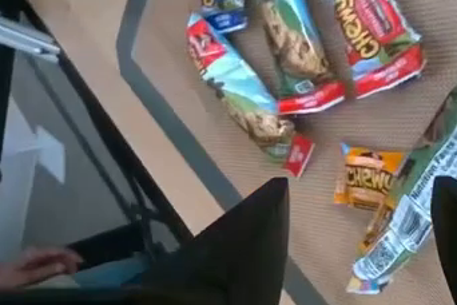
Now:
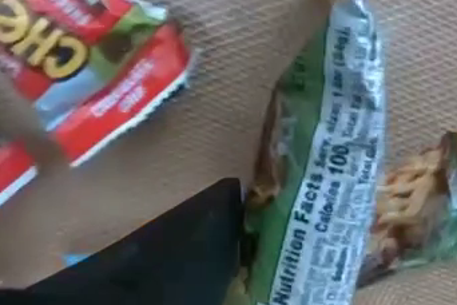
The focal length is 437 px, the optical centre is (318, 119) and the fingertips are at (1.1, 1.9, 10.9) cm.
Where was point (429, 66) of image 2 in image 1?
out of view
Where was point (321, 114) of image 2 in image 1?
out of view
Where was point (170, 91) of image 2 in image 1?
[408, 77]
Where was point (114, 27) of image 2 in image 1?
[393, 40]
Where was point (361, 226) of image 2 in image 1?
out of view
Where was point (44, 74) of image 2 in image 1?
[359, 54]
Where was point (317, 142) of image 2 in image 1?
out of view
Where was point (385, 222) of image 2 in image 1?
out of view
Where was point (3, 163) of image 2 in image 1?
[332, 90]
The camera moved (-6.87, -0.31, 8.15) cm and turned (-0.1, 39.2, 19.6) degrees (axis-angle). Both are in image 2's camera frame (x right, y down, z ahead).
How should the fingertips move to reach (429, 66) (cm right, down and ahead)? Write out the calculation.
Same point in image 1: out of view, so can't triangulate
Depth ≈ 12.6 cm
Right of the camera = (x - centre x) × depth / focal length = (429 - 318) × 12.6 / 437 = 3.2 cm
Down from the camera = (y - centre y) × depth / focal length = (66 - 119) × 12.6 / 437 = -1.5 cm
From the fingertips = (right, down, depth) - fingertips = (3.2, -1.5, 12.6) - (1.1, 1.9, 10.9) = (2.1, -3.4, 1.7) cm
Between the fingers? no
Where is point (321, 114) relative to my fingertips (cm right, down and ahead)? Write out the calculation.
Same point in image 1: out of view, so can't triangulate
Depth ≈ 9.2 cm
Right of the camera = (x - centre x) × depth / focal length = (321 - 318) × 9.2 / 437 = 0.1 cm
Down from the camera = (y - centre y) × depth / focal length = (114 - 119) × 9.2 / 437 = -0.1 cm
From the fingertips = (right, down, depth) - fingertips = (0.1, -0.1, 9.2) - (1.1, 1.9, 10.9) = (-1.0, -2.0, -1.7) cm
Between the fingers? no
